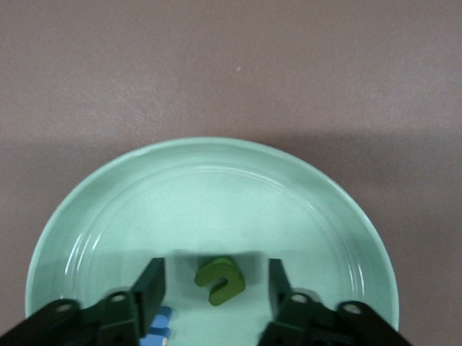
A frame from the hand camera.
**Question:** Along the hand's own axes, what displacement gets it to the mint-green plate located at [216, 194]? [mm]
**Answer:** 1 mm right, 52 mm up, 0 mm forward

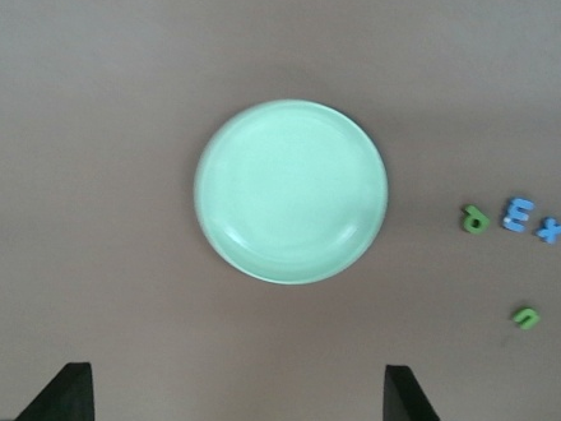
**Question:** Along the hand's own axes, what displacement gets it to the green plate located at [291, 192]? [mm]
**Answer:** 34 mm right, 44 mm up, 385 mm forward

